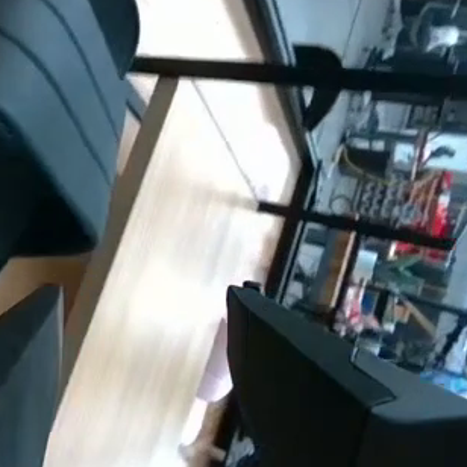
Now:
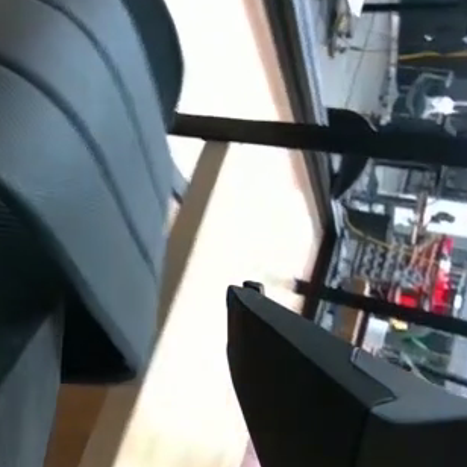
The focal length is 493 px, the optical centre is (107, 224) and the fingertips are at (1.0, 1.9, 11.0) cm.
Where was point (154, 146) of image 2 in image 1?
[105, 81]
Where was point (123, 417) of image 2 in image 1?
[93, 298]
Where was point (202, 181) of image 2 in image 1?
[158, 110]
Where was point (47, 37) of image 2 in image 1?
[20, 9]
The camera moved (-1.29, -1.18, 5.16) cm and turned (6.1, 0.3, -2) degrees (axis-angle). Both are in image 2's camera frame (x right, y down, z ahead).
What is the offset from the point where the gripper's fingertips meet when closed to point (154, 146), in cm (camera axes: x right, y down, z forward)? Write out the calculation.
Same point in image 1: (105, 81)
Lens distortion: small
Without the rotation = (105, 81) rotated by (-6.1, -0.3, 2) degrees = (106, 136)
Parallax in x = 106 - 154 = -48 px
Pixels from centre = 106 - 107 = -1 px
Depth = (focal length * move right - pixels from centre * move ahead) / parallax = (493 * (-1.29) - (-1) * 5.16) / (-48) = (-635.97 - (-5.16)) / (-48) = -630.81 / (-48) = 13.1 cm
Right of the camera = (x - centre x) * depth / focal length = (154 - 107) * 13.1 / 493 = 1.2 cm
Down from the camera = (y - centre y) * depth / focal length = (146 - 224) * 13.1 / 493 = -2.1 cm
From the fingertips = (right, down, depth) - fingertips = (1.2, -2.1, 13.1) - (1.0, 1.9, 11.0) = (0.2, -4.0, 2.1) cm
Is that point where the fingertips would close? no
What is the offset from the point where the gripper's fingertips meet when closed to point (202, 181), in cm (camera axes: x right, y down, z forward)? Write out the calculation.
Same point in image 1: (158, 110)
Lens distortion: small
Without the rotation = (158, 110) rotated by (-6.1, -0.3, 2) degrees = (157, 166)
Parallax in x = 157 - 202 = -45 px
Pixels from centre = 157 - 107 = 50 px
Depth = (focal length * move right - pixels from centre * move ahead) / parallax = (493 * (-1.29) - 50 * 5.16) / (-45) = (-635.97 - 258) / (-45) = -893.97 / (-45) = 19.9 cm
Right of the camera = (x - centre x) * depth / focal length = (202 - 107) * 19.9 / 493 = 3.8 cm
Down from the camera = (y - centre y) * depth / focal length = (181 - 224) * 19.9 / 493 = -1.7 cm
From the fingertips = (right, down, depth) - fingertips = (3.8, -1.7, 19.9) - (1.0, 1.9, 11.0) = (2.8, -3.6, 8.9) cm
Is that point where the fingertips would close? no
